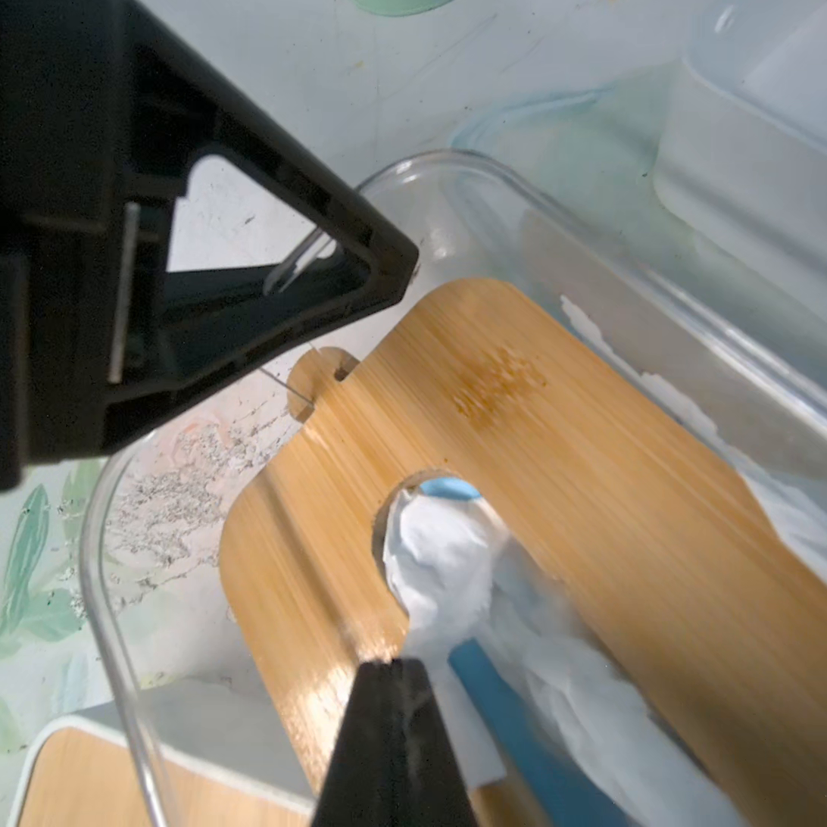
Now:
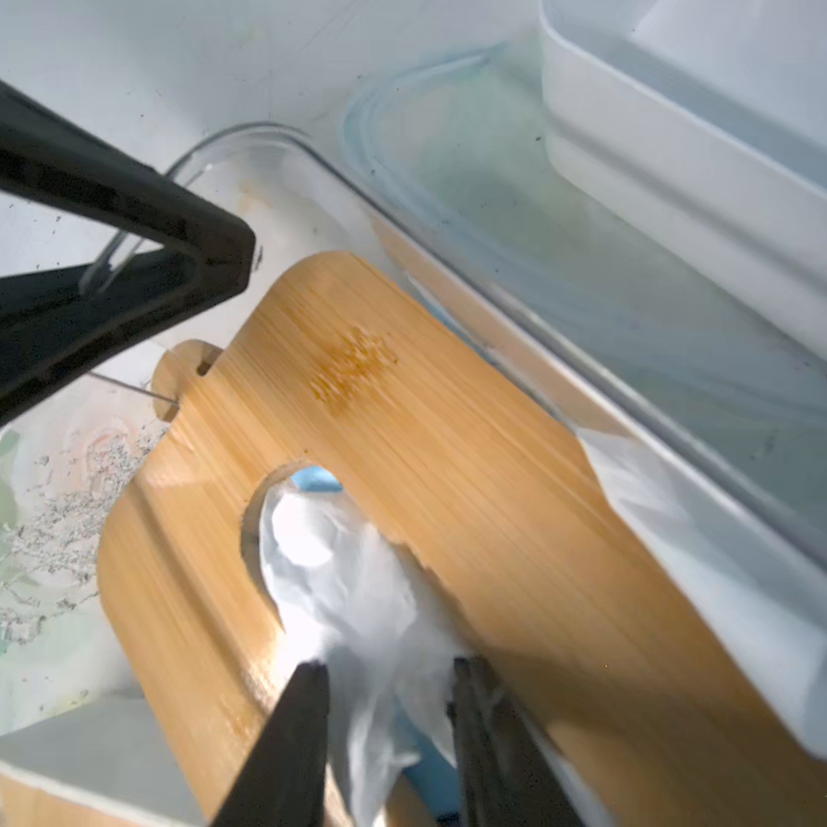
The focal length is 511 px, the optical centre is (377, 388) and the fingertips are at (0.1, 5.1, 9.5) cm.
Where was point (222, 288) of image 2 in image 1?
[381, 298]
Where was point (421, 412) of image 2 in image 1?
[569, 433]
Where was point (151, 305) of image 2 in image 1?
[327, 306]
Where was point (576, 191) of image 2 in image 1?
[683, 225]
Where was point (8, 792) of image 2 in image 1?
[107, 757]
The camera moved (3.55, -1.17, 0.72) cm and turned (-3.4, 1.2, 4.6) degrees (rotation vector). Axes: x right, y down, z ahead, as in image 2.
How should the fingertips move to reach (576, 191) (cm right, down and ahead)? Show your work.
Match in image 1: (683, 225)
Lens distortion: small
Without the rotation = (683, 225) rotated by (3.4, -1.2, -4.6) degrees = (660, 169)
Parallax in x = 660 - 576 = 84 px
Pixels from centre = 660 - 377 = 283 px
Depth = (focal length · move right - pixels from centre · move ahead) / parallax = (511 · 3.55 - 283 · 0.72) / 84 = (1814.05 - 203.76) / 84 = 1610.29 / 84 = 19.2 cm
Right of the camera ≈ 7.5 cm
Down from the camera ≈ -6.9 cm
Offset = (right, down, depth) - fingertips = (7.5, -6.9, 19.2) - (0.1, 5.1, 9.5) = (7.4, -12.0, 9.7) cm
If I closed now, would that point be between the fingertips? no
